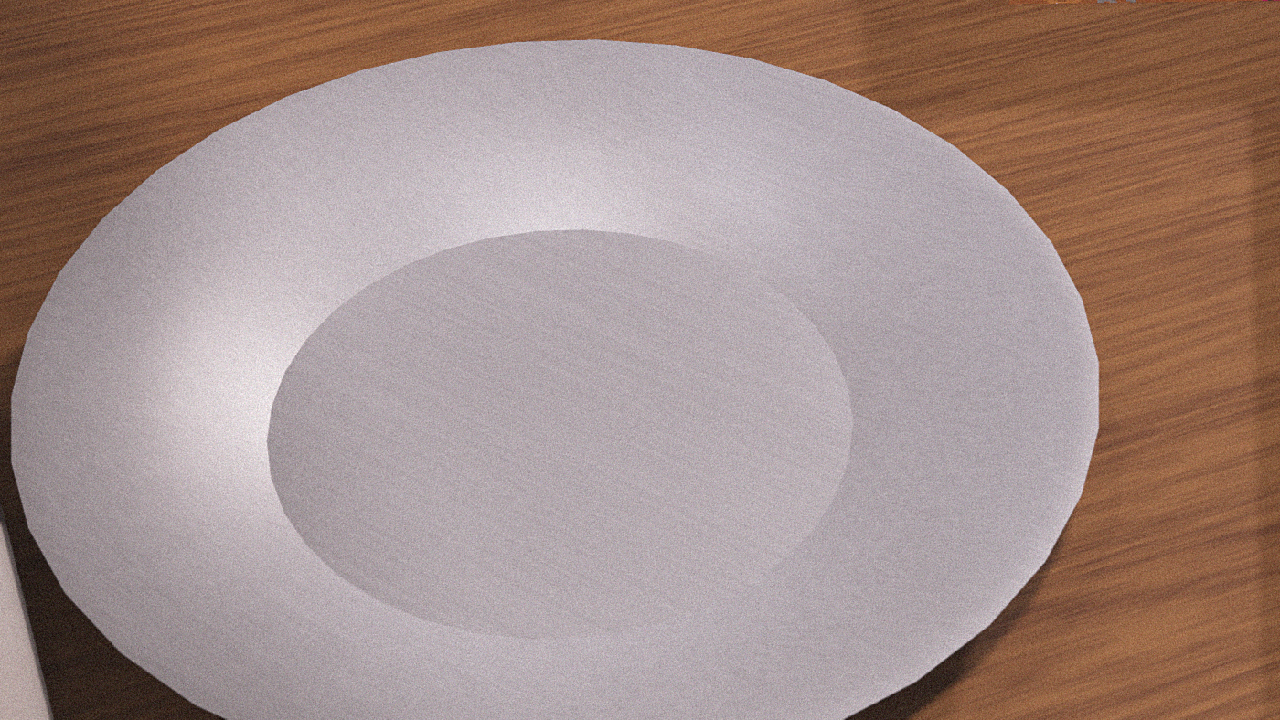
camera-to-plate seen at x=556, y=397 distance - 31.6 centimetres
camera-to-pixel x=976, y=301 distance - 31.5 centimetres
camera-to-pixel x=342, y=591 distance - 28.8 centimetres
